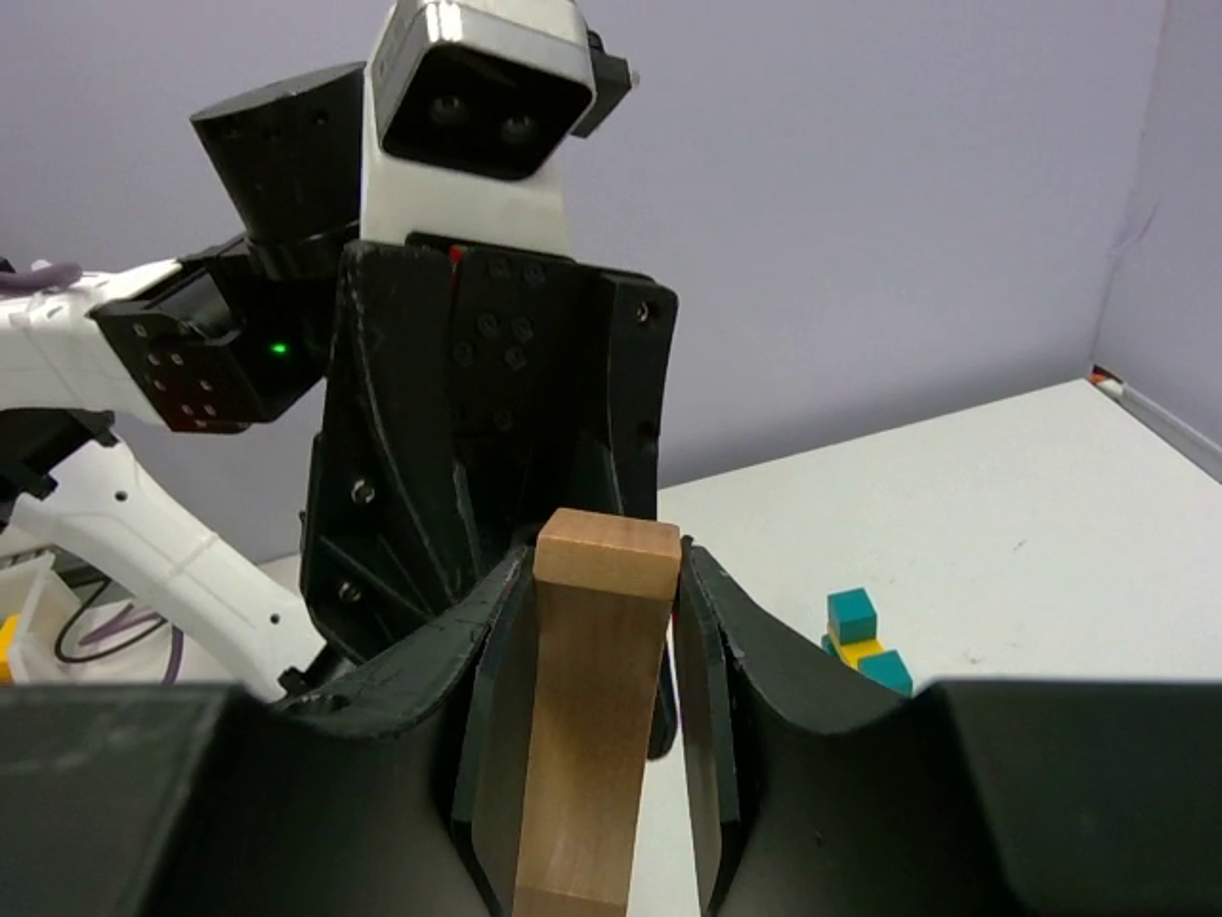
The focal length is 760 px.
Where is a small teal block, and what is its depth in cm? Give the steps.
Pixel: (850, 610)
Opposite edges: (846, 590), (856, 641)
Span in the image = sqrt((856 - 846)^2 + (641 - 590)^2) = 52 px
True span: about 3.3 cm
Depth = focal length * true span / span in the image = 760 * 3.3 / 52 = 48.2 cm
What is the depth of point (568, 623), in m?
0.133
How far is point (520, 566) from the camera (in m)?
0.128
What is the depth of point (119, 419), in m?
0.721
